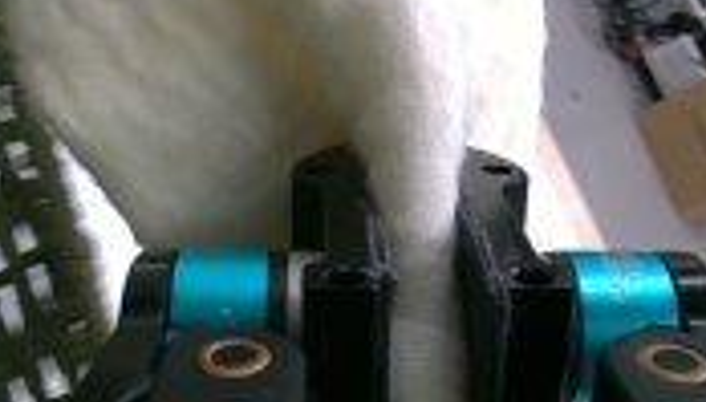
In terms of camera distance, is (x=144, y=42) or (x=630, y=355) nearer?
(x=630, y=355)

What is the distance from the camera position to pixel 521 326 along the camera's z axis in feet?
0.255

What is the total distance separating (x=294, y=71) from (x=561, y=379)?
0.043 m

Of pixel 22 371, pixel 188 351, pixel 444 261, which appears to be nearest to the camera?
pixel 188 351

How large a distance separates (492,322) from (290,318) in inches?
0.72

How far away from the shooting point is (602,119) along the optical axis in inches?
111.42

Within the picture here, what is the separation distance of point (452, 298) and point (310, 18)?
33 millimetres

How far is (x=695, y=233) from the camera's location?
3.077m

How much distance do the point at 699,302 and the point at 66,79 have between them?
70 millimetres

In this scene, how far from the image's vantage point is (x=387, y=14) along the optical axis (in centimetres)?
9.2

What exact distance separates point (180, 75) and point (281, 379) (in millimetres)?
45

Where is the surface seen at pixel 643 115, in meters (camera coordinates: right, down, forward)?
(1.009, -0.299, 3.108)

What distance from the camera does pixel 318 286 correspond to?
0.254 feet

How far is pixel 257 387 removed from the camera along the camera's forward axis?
6.6cm

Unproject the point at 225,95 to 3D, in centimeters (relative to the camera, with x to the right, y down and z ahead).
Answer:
(-1.4, -1.2, 9.9)

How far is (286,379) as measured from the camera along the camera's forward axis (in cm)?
6.6

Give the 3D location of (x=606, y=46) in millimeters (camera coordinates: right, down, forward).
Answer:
(921, -563, 3236)

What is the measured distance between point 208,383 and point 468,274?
0.032 meters

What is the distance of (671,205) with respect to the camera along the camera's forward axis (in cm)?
301.2

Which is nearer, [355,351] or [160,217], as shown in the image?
[355,351]

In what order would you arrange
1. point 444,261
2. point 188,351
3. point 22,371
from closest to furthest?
point 188,351 < point 444,261 < point 22,371

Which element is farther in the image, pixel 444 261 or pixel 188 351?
pixel 444 261

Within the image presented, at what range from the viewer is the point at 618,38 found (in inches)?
134.03
